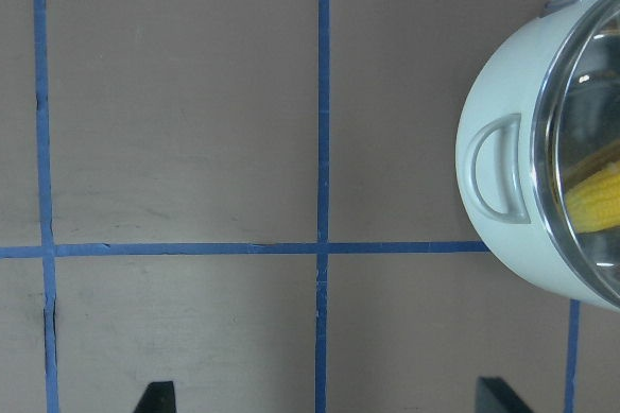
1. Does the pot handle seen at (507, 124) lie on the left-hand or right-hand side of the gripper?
right
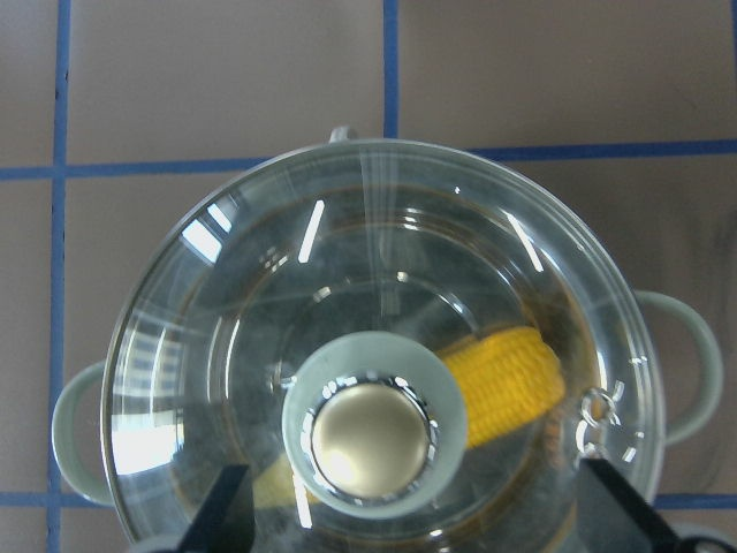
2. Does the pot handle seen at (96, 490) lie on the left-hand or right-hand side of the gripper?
left
